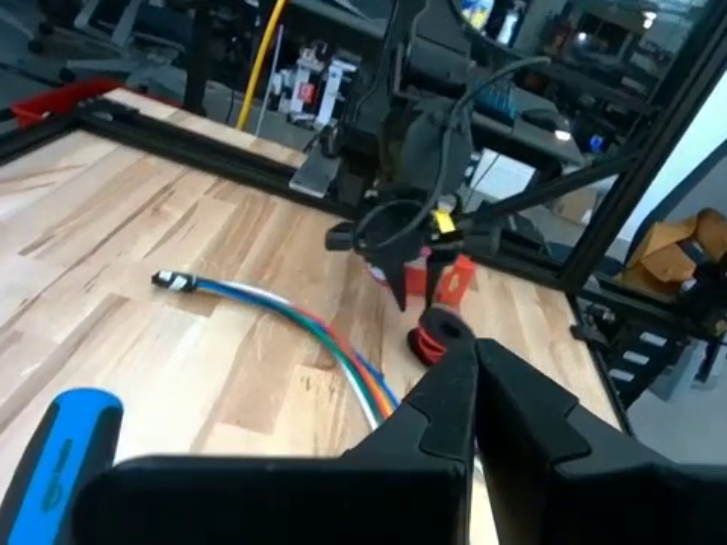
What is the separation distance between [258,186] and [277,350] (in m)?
0.316

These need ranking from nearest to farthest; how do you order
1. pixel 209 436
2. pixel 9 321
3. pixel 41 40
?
pixel 209 436
pixel 9 321
pixel 41 40

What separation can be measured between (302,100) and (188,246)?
303.2cm

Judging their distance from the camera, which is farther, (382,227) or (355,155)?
(355,155)

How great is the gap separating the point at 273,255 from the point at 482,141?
0.614m

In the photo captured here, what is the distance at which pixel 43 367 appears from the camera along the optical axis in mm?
384

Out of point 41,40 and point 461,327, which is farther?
point 41,40

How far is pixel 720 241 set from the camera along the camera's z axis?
1255 millimetres

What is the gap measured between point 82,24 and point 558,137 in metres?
2.551

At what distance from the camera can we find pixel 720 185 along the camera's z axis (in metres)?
1.368

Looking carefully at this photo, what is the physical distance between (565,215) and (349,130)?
301.0cm

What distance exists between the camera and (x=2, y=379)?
368 mm

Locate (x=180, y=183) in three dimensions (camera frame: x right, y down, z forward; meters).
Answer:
(-0.233, -0.114, 0.659)

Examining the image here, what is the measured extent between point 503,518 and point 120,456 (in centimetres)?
33.5

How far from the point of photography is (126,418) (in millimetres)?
368

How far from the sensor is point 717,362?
4.073ft

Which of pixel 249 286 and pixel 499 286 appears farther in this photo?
pixel 499 286

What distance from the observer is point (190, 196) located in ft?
2.103

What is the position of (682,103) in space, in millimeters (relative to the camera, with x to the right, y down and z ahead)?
(400, -213, 576)

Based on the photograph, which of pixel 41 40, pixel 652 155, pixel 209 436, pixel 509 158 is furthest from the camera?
pixel 41 40

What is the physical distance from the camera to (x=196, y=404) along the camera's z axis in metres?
0.394

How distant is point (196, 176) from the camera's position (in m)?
0.686

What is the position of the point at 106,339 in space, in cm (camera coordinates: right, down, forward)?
(-20.8, 5.5, 42.1)
